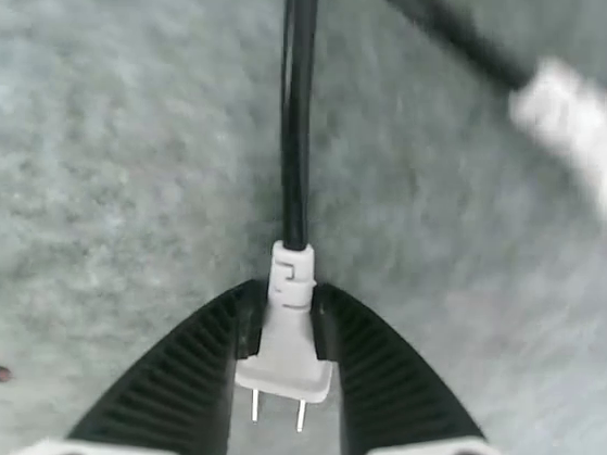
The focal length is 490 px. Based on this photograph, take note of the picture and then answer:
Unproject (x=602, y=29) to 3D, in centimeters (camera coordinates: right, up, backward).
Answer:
(5.4, 3.6, -8.6)

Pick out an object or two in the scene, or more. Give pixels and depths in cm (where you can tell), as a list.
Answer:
- cord [295, 100]
- held plug [285, 355]: 12.2 cm

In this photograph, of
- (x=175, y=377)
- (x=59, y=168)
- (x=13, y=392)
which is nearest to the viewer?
(x=175, y=377)

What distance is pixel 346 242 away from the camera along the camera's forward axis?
11.5 centimetres

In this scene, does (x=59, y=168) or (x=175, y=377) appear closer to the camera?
(x=175, y=377)

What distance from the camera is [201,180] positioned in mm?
111

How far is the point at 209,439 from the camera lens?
8.5 cm

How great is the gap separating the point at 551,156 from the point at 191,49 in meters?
0.07

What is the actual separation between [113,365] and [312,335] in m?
0.07

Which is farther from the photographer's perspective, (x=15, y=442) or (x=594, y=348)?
(x=15, y=442)

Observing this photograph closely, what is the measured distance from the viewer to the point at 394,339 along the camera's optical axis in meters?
0.10

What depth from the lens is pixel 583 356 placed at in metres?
0.12

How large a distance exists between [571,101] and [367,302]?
64 mm

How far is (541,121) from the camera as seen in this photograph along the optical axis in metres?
0.09

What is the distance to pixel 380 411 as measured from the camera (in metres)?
0.09

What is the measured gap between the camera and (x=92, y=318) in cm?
13.8

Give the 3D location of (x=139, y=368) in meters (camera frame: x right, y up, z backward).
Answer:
(-0.031, -0.026, -0.094)

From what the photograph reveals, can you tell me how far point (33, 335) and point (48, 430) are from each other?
0.04 meters
